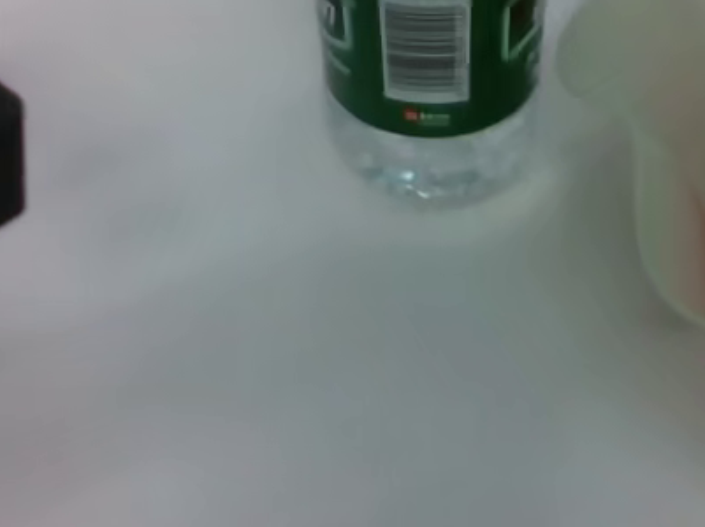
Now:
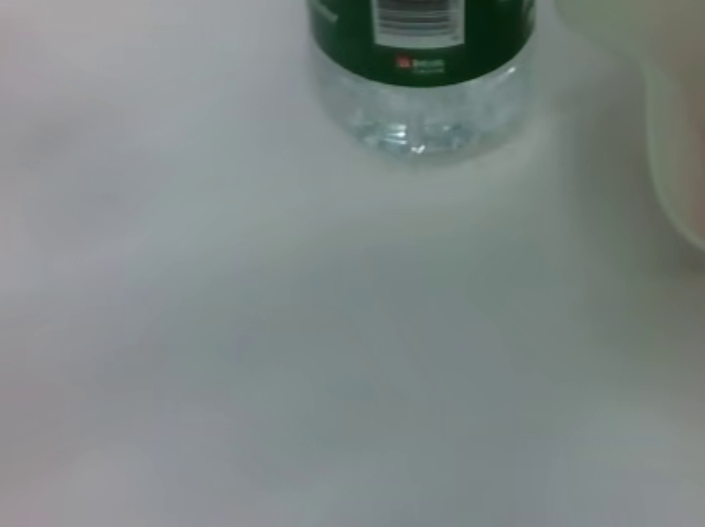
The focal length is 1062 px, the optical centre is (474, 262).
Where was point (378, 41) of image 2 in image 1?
[388, 94]
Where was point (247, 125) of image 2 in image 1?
[262, 164]
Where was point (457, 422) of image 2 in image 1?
[449, 462]
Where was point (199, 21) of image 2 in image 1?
[221, 60]
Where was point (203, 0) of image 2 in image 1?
[226, 40]
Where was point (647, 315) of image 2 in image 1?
[636, 364]
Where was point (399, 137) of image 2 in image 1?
[407, 181]
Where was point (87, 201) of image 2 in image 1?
[108, 234]
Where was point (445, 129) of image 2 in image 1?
[451, 175]
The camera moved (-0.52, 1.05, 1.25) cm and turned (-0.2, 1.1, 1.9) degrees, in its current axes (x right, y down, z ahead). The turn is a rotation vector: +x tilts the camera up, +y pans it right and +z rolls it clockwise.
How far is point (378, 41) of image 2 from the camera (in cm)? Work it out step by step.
Match in image 1: (388, 94)
Lens distortion: small
With the camera's turn undone = (388, 94) rotated by (0.2, -1.1, -1.9) degrees = (362, 93)
Parallax in y = 93 - 41 = 52 px
Pixels from centre = 93 - 262 = -169 px
Depth = (focal length · move down - pixels from centre · move ahead) / parallax = (1062 · 1.05 - (-169) · 1.25) / 52 = (1115.1 - (-211.25)) / 52 = 1326.35 / 52 = 25.5 cm
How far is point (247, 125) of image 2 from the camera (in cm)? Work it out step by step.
Match in image 1: (262, 164)
Lens distortion: small
With the camera's turn undone = (262, 164) rotated by (0.2, -1.1, -1.9) degrees = (237, 167)
Parallax in y = 167 - 125 = 42 px
Pixels from centre = 167 - 262 = -95 px
Depth = (focal length · move down - pixels from centre · move ahead) / parallax = (1062 · 1.05 - (-95) · 1.25) / 42 = (1115.1 - (-118.75)) / 42 = 1233.85 / 42 = 29.4 cm
